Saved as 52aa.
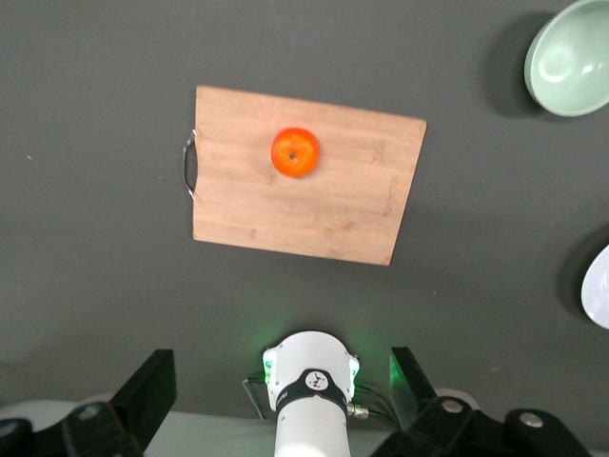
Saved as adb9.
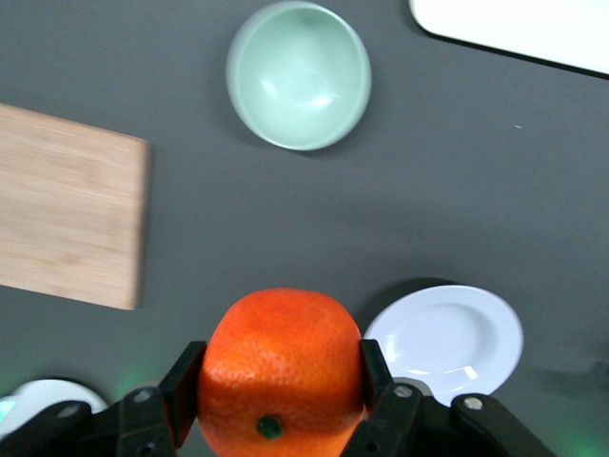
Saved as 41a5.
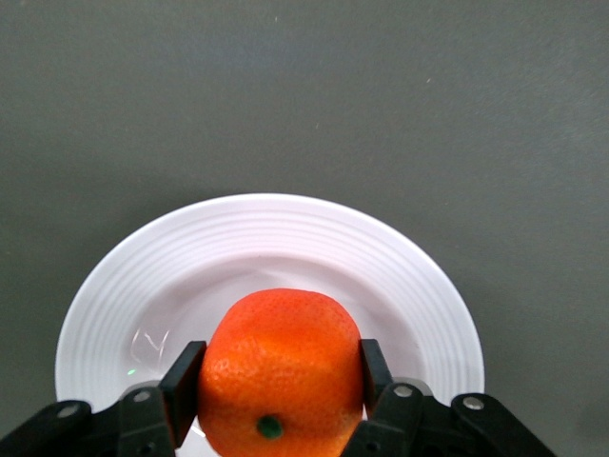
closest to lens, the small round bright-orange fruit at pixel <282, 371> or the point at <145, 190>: The small round bright-orange fruit at pixel <282, 371>
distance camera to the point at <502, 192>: 19.9 centimeters
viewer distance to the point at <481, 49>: 18.1 centimeters
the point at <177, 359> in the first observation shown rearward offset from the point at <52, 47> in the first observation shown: 22.1 centimeters
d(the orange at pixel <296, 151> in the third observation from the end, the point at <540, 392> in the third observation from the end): 71.7 centimeters
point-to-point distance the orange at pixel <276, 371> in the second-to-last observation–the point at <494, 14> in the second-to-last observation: 42.8 centimeters
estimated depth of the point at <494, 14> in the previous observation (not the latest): 38.2 centimeters
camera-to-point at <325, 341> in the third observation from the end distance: 68.4 centimeters
